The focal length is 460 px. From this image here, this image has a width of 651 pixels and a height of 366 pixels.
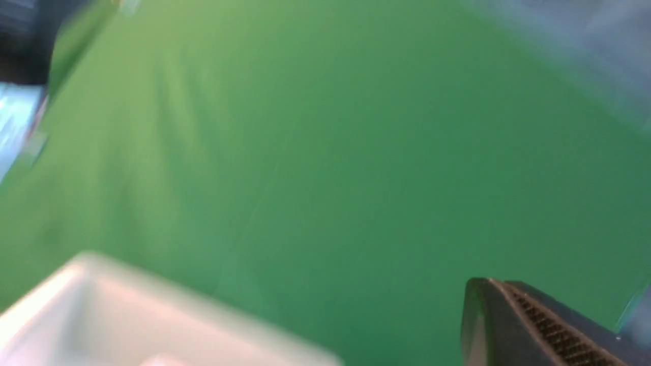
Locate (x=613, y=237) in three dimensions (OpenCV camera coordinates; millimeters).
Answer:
(446, 77, 721)

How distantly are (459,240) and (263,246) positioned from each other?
295mm

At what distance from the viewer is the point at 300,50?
2.064 ft

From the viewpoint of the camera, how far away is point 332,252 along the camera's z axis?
2.235 feet

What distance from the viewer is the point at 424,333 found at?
726 mm

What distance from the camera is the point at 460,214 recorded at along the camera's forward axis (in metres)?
0.69

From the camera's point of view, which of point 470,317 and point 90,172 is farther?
point 90,172

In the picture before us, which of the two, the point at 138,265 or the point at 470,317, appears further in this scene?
the point at 138,265

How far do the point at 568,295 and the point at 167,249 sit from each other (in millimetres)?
619

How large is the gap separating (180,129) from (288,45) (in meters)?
0.19

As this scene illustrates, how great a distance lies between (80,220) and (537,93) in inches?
26.60

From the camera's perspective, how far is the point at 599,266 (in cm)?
72.6

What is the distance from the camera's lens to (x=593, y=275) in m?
0.73

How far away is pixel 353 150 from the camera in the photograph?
2.156ft

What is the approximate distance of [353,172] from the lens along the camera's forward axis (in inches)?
26.10

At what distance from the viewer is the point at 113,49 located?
606 millimetres

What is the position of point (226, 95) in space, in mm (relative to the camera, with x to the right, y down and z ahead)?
(-137, -128, 627)

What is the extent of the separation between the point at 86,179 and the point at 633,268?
833 mm

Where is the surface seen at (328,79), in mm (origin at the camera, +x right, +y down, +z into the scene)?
(1, -152, 638)

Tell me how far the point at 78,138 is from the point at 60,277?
0.20 meters

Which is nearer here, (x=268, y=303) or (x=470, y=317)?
(x=470, y=317)
